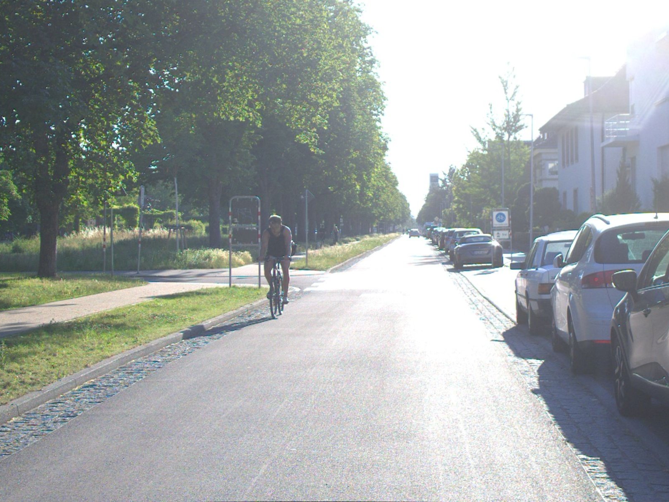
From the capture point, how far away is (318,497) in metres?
7.95

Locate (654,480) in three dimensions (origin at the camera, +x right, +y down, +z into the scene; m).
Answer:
(1.92, 1.37, 8.64)

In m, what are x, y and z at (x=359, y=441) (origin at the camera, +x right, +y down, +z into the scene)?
(0.18, 1.31, 9.96)

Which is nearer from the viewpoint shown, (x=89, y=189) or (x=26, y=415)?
(x=26, y=415)

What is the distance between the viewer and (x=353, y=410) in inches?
451

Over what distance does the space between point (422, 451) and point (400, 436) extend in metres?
0.62

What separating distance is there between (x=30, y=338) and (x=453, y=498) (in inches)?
421

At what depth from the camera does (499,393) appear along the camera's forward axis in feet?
41.5

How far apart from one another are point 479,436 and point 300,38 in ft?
71.3

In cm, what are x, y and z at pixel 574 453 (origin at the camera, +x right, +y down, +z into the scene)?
(159, 133, 951)

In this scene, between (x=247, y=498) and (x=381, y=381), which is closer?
(x=247, y=498)

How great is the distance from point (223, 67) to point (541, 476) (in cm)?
2424

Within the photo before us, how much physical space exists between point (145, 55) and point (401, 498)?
2543cm

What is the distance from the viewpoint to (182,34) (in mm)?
33925

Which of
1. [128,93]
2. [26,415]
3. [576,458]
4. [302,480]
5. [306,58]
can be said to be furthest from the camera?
[128,93]

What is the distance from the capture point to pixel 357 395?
12.3 m

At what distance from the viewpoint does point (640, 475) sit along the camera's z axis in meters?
8.80

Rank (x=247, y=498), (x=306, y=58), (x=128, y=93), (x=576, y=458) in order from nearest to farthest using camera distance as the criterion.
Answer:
(x=247, y=498), (x=576, y=458), (x=306, y=58), (x=128, y=93)

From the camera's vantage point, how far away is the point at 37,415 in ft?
38.1

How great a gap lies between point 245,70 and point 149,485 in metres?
24.6

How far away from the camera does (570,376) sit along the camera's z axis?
564 inches

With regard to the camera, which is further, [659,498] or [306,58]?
[306,58]

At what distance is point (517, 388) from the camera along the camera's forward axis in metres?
13.1
